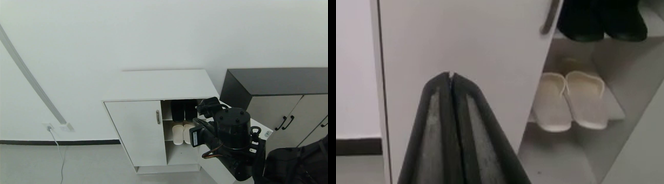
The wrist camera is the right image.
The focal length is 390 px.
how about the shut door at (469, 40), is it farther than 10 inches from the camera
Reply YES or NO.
YES.
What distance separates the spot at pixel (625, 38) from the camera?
25.3 inches.
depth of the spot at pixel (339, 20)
28.7 inches.
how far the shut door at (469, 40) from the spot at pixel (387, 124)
7.5 inches.
